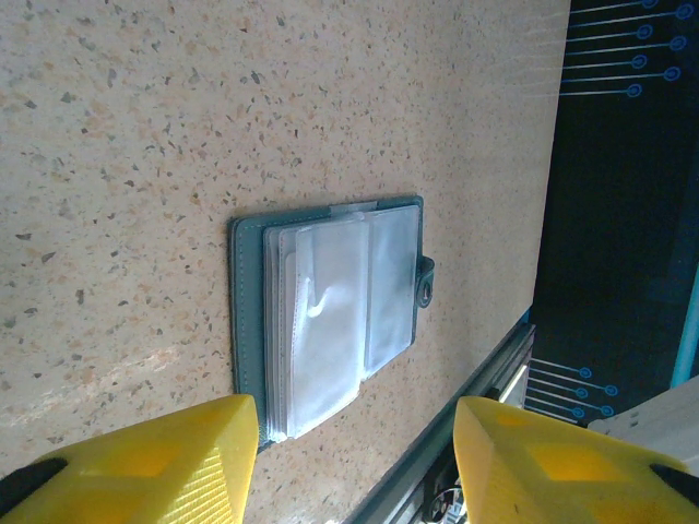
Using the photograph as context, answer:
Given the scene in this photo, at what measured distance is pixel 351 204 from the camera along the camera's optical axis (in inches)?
8.54

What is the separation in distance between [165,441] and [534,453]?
5.9 centimetres

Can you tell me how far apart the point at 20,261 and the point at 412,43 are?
22.6 cm

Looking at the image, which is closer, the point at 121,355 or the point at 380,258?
the point at 121,355

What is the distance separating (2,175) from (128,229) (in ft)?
0.110

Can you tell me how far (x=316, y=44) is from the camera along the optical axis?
0.600 ft

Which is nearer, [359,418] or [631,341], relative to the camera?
[359,418]

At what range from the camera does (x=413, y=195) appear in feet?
0.904

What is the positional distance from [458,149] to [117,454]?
0.313 meters

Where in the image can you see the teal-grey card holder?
[328,317]

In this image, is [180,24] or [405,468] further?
[405,468]

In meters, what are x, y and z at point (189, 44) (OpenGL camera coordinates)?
(-0.051, 0.070, -0.135)

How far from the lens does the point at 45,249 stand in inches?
4.39

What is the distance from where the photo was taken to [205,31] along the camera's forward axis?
5.49 inches

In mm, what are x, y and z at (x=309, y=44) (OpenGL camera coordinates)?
(-17, 92, -180)

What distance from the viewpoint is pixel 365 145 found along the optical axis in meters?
0.225

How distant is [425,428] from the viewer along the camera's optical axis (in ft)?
1.204

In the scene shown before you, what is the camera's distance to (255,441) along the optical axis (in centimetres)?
9.1
